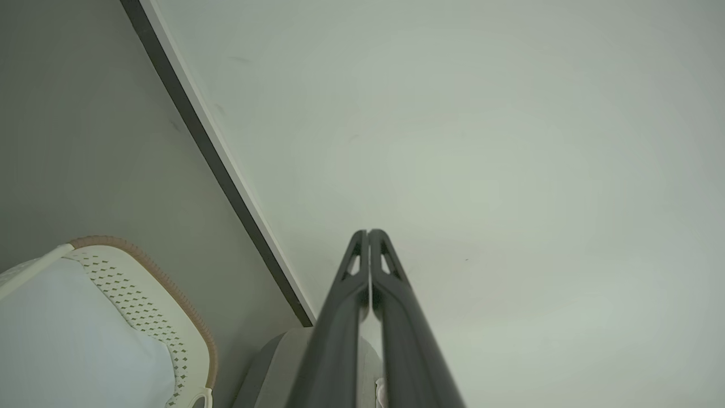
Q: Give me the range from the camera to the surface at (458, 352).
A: The estimated depth of the surface at (458, 352) from the camera is 99.6 cm.
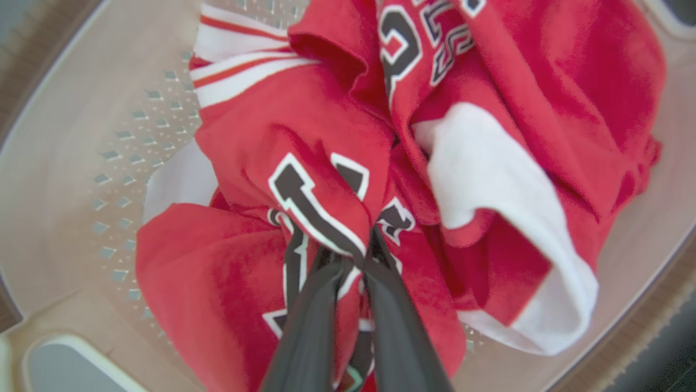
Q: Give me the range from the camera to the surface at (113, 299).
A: The estimated depth of the surface at (113, 299) from the camera is 13.2 cm.
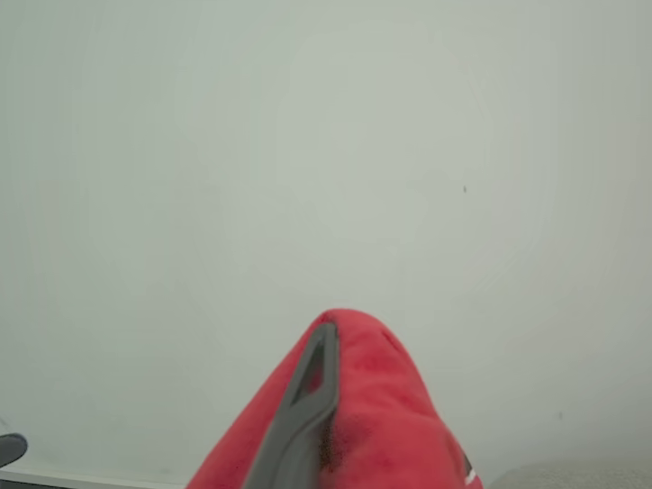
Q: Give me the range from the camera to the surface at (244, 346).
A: The estimated depth of the surface at (244, 346) from the camera is 70.7 cm.
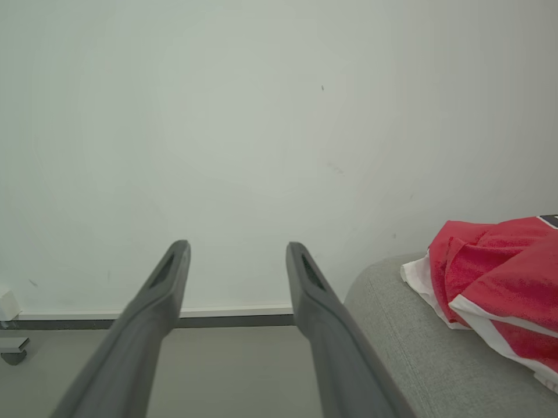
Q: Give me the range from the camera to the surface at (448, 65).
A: The estimated depth of the surface at (448, 65) from the camera is 57.2 cm.
